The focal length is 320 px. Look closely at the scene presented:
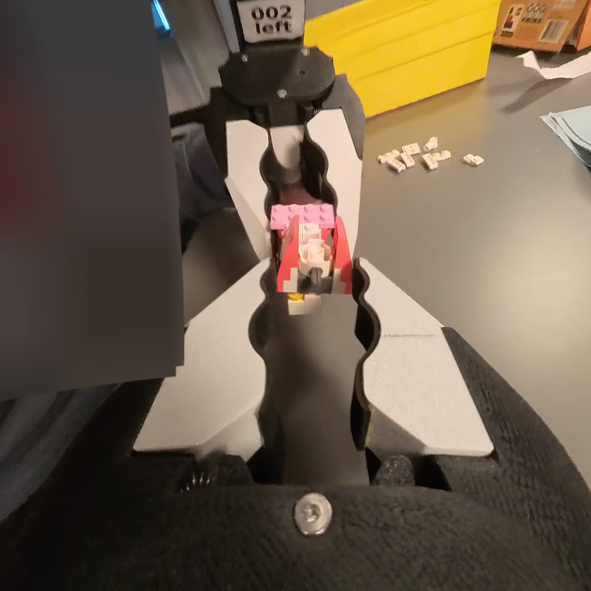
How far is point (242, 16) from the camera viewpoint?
0.618 feet

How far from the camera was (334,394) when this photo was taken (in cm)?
17.8

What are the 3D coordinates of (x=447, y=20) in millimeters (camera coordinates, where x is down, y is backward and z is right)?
(-316, -352, 176)

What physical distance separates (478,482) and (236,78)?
236 millimetres

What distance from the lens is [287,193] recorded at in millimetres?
253

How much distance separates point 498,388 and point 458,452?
21 millimetres

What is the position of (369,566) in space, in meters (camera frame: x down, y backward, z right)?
(0.038, -0.044, 0.011)

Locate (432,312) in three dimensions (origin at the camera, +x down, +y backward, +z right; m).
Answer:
(0.011, -0.192, 0.085)

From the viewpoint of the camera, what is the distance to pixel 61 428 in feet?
0.970

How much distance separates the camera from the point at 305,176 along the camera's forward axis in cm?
23.3

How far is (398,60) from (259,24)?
0.874ft

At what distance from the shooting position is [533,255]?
0.196 meters

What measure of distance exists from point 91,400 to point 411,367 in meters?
0.333

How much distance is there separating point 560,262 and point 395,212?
12.5 cm

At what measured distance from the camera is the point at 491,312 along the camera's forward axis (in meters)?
0.180

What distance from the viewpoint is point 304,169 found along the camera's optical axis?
0.754 feet

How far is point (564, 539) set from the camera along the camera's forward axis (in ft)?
0.158
